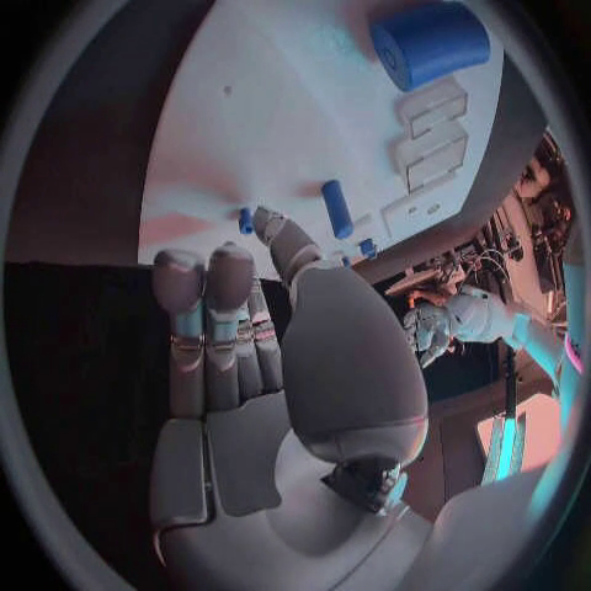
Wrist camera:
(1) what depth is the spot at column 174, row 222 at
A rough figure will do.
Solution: It's 12 centimetres away.
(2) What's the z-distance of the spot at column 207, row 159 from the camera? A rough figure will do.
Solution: 8 centimetres or so.
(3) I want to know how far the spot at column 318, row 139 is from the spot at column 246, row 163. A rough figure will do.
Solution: Around 5 centimetres.
